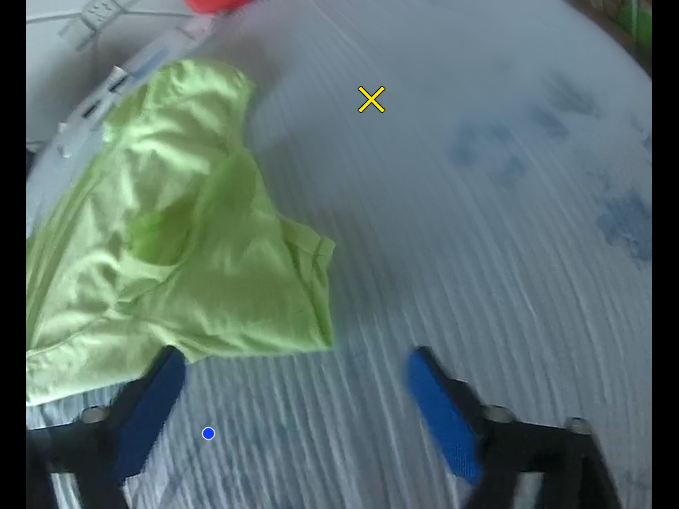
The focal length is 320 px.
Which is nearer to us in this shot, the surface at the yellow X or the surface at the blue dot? The surface at the blue dot.
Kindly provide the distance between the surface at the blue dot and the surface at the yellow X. ~26.4 centimetres.
